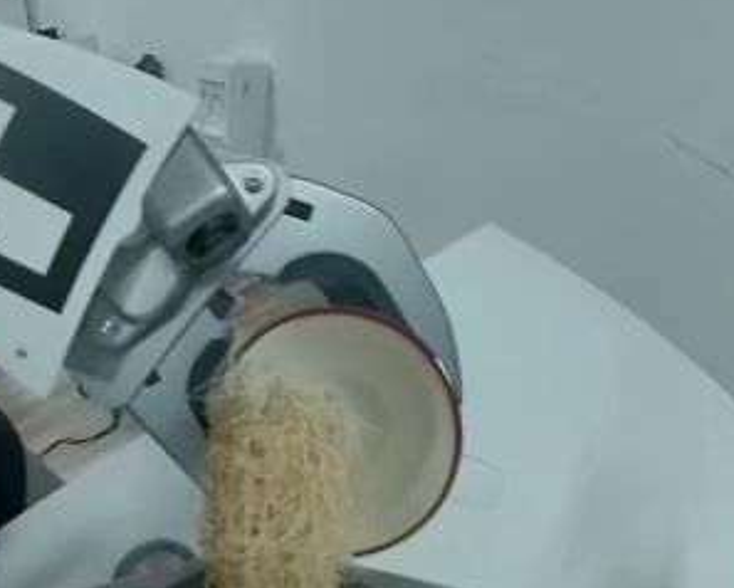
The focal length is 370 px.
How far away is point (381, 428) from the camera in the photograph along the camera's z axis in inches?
5.41

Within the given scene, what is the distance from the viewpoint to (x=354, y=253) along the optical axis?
146 millimetres

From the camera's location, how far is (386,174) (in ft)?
5.69

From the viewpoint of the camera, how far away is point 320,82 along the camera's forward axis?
1.75 metres

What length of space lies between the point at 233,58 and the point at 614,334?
222.8cm

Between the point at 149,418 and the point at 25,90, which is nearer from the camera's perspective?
the point at 25,90

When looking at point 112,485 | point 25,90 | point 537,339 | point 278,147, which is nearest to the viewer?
point 25,90

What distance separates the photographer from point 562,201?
142.1cm

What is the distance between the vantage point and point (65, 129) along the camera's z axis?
7.5 centimetres

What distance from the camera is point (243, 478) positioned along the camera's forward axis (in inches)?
3.35

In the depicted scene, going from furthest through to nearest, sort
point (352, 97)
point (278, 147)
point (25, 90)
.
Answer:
1. point (278, 147)
2. point (352, 97)
3. point (25, 90)

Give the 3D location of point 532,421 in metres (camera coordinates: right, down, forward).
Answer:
(0.189, 0.133, 0.395)

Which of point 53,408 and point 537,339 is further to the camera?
point 53,408

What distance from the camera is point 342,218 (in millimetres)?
146

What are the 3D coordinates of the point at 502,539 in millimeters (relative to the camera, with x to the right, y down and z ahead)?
(128, 204, 279)

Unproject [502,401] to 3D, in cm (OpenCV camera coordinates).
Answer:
(15.6, 11.5, 40.9)

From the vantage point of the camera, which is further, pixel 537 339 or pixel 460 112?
pixel 460 112

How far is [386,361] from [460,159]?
157.9 cm

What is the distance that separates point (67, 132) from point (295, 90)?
2.02m

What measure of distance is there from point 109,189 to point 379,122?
1.76 meters

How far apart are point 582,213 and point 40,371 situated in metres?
1.63

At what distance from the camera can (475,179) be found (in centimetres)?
155.6

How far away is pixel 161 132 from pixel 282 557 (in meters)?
0.12
